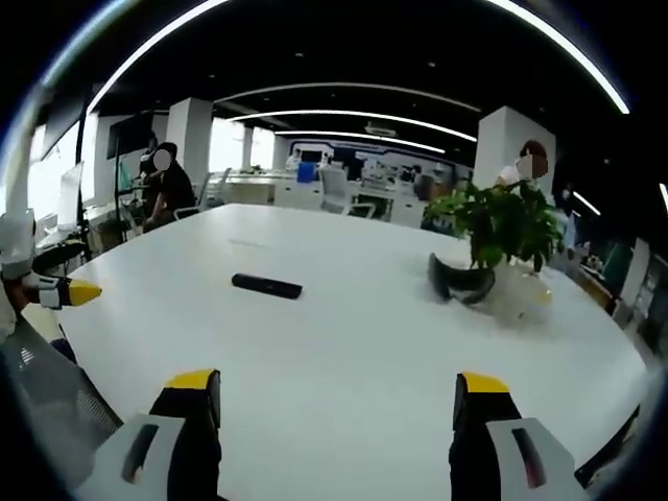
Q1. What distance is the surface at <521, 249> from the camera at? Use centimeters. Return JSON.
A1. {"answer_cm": 35.1}

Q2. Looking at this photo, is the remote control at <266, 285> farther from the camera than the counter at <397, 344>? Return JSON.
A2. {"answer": true}

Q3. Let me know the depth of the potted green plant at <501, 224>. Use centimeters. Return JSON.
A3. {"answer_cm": 37.3}

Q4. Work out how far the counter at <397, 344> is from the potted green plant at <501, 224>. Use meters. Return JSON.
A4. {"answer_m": 0.345}

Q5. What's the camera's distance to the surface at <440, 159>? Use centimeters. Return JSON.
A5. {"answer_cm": 420.5}

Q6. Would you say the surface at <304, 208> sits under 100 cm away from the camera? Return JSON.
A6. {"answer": false}

